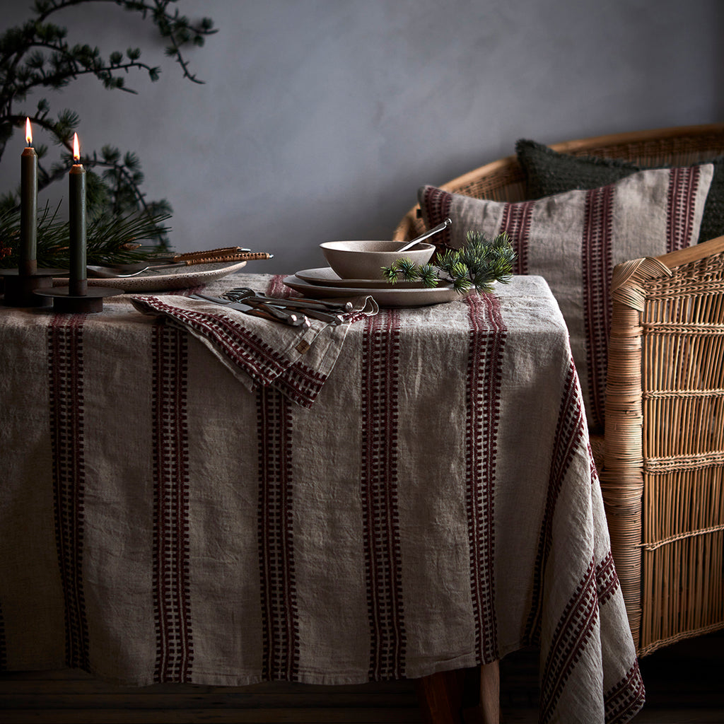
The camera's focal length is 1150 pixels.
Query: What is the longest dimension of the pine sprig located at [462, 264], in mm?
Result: Around 183 mm
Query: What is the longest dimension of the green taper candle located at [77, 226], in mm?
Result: Around 216 mm
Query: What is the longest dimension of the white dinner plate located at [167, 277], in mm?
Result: Around 290 mm
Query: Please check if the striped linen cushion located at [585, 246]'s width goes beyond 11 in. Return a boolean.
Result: True
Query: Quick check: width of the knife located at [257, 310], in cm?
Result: Around 1.6 cm
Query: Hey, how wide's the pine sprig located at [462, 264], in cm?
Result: Around 8.0 cm
